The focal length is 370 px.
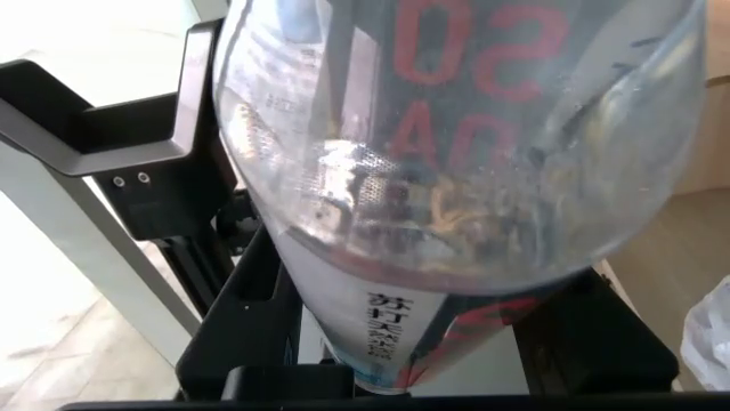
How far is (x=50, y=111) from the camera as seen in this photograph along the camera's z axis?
0.880 feet

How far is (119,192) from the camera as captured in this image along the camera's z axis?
27.9 centimetres

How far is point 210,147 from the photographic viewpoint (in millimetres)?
267

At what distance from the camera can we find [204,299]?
1.145ft

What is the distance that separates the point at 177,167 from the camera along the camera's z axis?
0.870 ft

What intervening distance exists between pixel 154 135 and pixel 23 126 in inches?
3.21

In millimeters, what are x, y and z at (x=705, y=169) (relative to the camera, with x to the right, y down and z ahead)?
(709, -74, 765)

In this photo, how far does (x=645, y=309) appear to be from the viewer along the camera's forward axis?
0.62 metres

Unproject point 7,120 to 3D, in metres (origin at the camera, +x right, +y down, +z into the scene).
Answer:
(-0.239, -0.057, 0.246)

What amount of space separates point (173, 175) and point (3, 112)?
0.11m

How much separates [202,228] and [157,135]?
0.264ft

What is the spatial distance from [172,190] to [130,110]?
66mm

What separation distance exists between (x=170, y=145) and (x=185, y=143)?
0.049 feet

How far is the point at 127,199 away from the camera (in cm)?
28.1

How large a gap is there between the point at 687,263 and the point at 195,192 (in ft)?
2.68

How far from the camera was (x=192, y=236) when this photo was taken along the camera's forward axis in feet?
1.01

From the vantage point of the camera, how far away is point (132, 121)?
274 millimetres

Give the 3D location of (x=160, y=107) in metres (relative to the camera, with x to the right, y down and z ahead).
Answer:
(-0.146, -0.070, 0.265)
